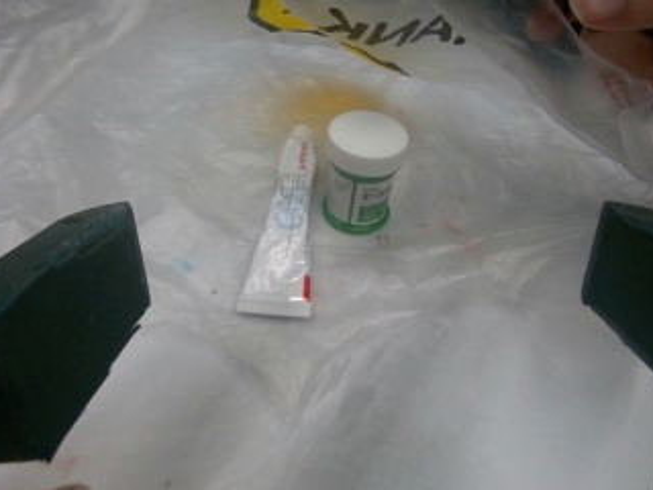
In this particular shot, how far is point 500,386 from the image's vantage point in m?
0.19

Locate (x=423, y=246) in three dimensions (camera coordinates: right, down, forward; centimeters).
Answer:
(5.4, 0.1, 24.6)

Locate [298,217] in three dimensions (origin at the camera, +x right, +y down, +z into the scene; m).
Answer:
(-0.014, -0.015, 0.234)

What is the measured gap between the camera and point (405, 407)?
18.4cm

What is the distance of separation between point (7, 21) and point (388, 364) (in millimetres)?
416

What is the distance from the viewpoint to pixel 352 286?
0.728 feet

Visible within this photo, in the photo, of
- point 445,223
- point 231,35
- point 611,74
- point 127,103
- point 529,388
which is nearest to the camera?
point 611,74

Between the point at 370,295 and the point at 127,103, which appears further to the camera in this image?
the point at 127,103

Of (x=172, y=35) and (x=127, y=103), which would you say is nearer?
(x=127, y=103)

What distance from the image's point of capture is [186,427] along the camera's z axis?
17.2 cm

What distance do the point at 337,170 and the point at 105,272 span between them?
162 millimetres

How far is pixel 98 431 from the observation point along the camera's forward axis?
0.17 meters

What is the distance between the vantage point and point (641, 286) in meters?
0.07

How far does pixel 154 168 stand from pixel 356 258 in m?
0.13

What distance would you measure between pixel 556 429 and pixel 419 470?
0.209ft

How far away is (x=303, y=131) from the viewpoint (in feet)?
0.92

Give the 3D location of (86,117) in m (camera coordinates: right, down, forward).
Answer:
(-0.149, -0.080, 0.279)

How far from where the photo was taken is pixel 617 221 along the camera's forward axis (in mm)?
75

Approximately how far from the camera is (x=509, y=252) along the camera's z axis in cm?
24.8

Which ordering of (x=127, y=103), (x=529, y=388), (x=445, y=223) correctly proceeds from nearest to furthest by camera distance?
(x=529, y=388)
(x=445, y=223)
(x=127, y=103)

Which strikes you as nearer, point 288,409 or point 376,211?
point 288,409

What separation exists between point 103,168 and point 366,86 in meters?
0.20

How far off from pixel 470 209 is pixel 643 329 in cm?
20.6
